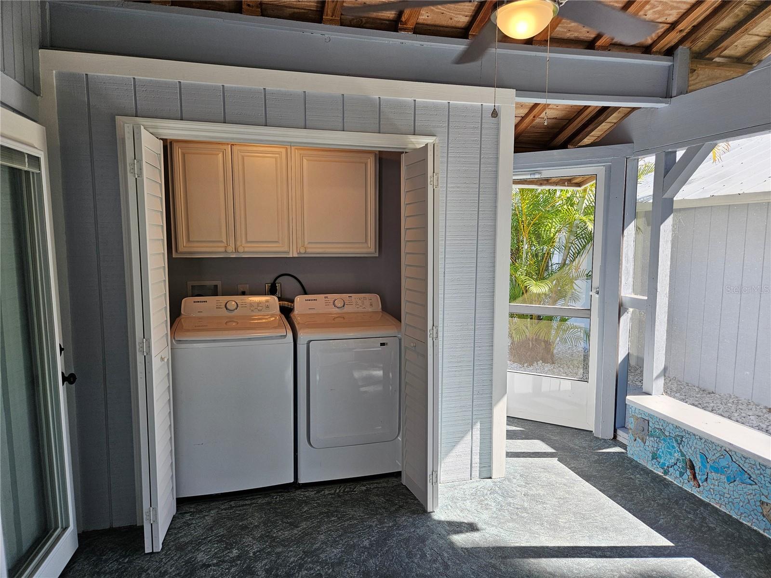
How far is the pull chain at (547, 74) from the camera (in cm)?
189.1
